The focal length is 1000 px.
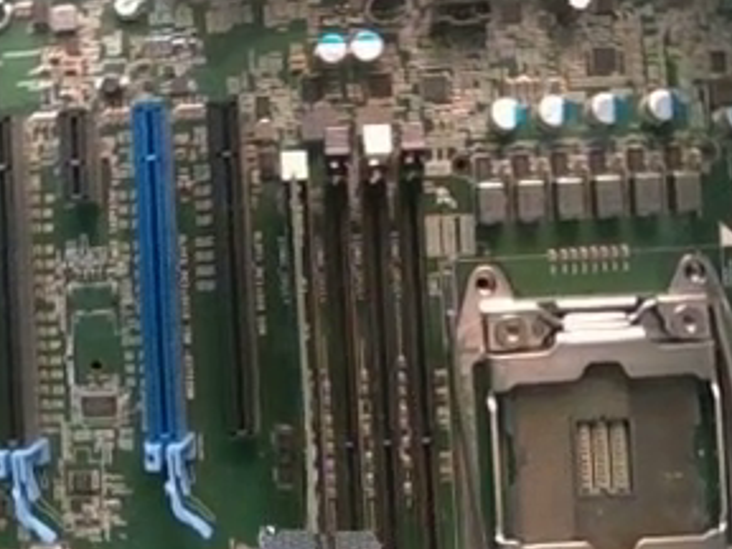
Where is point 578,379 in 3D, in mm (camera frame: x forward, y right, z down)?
(277, 56, 28)

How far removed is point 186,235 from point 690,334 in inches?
5.40

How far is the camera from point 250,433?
0.882 ft

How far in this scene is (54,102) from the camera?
0.271 m

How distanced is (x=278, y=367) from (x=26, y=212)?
0.267 feet

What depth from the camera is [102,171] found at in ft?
0.895

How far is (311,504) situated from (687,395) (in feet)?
0.343

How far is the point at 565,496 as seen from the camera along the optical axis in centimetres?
27.9

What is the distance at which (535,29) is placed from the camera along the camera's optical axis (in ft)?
0.905

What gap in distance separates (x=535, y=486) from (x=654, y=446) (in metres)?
0.034

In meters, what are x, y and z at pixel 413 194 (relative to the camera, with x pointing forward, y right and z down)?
(0.272, 0.012, -0.022)

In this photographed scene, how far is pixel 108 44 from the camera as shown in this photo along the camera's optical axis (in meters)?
0.271

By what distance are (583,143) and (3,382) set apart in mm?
170

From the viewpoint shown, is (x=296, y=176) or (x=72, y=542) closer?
(x=296, y=176)

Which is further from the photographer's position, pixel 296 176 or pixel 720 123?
pixel 720 123

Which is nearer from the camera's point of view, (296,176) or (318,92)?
(296,176)

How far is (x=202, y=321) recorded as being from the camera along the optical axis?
0.276 metres

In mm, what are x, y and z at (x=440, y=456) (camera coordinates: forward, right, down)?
(279, 20, 48)

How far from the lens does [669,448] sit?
0.918 ft

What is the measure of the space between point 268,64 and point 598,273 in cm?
10.7

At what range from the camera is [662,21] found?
277 mm
